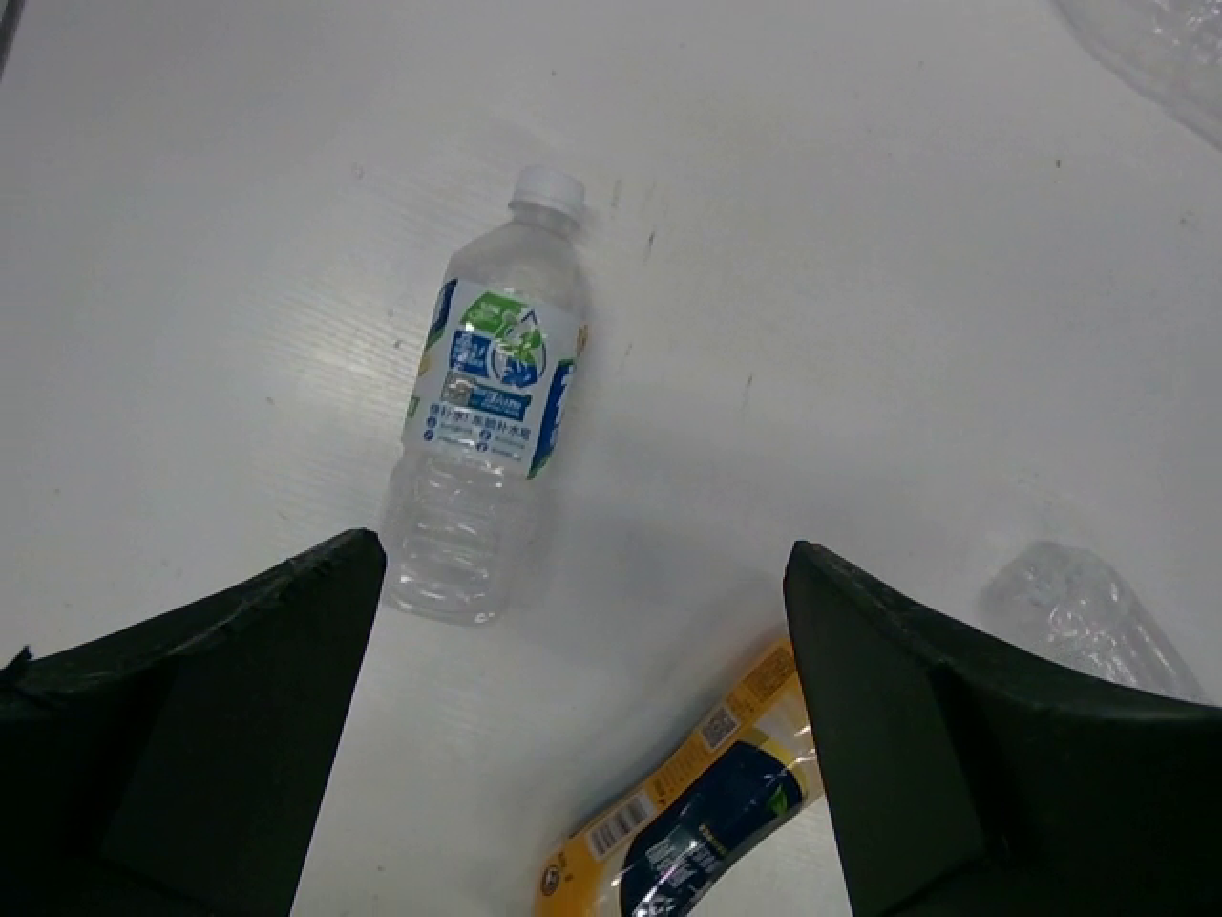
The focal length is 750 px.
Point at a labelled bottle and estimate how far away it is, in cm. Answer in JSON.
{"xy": [506, 329], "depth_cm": 30.0}
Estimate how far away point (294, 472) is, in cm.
35.5
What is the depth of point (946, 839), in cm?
8.0
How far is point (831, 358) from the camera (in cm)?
38.4
